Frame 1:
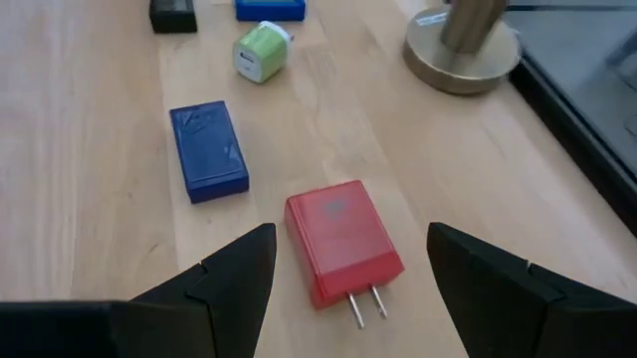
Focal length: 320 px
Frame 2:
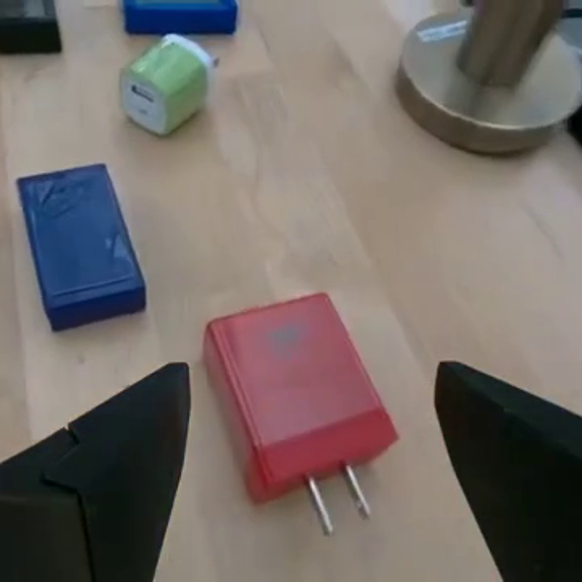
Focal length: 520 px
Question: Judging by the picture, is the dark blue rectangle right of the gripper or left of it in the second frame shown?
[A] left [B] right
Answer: A

